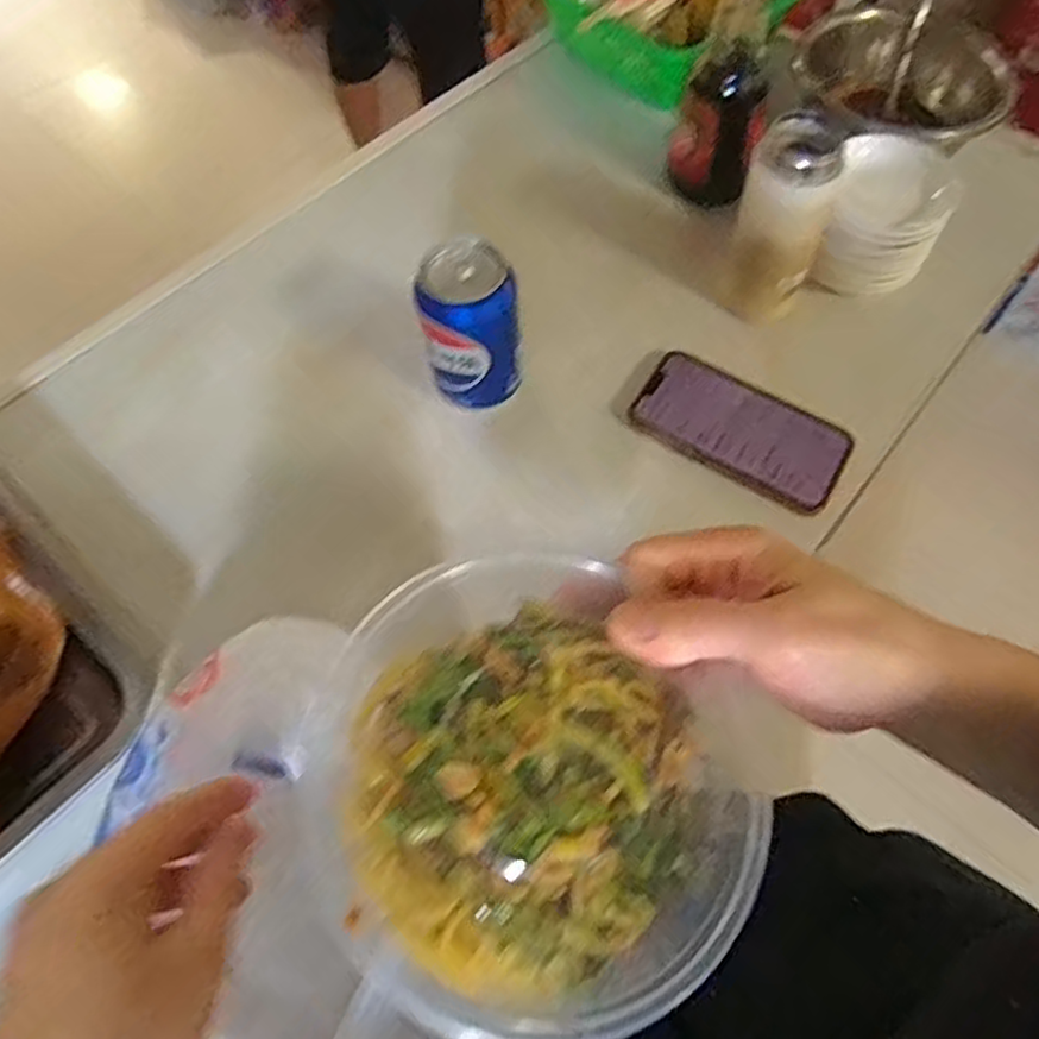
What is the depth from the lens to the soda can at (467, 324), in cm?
51.7
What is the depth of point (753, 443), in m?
0.539
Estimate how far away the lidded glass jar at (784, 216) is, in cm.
55.1
